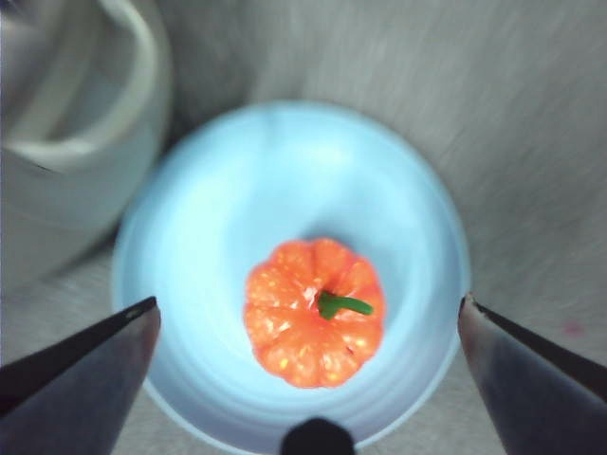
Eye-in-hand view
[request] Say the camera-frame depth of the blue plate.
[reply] approx. 275 millimeters
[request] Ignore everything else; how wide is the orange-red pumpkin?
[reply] approx. 70 millimeters
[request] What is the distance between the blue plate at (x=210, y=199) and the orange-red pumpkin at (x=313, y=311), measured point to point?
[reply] approx. 110 millimeters
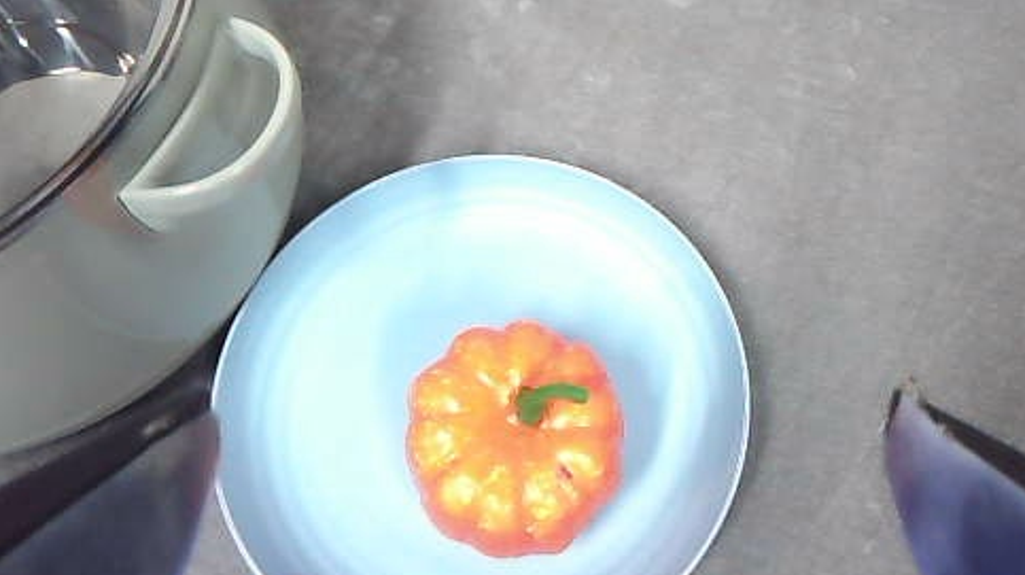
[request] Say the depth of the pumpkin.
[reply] approx. 315 millimeters
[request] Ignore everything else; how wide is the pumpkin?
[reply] approx. 72 millimeters
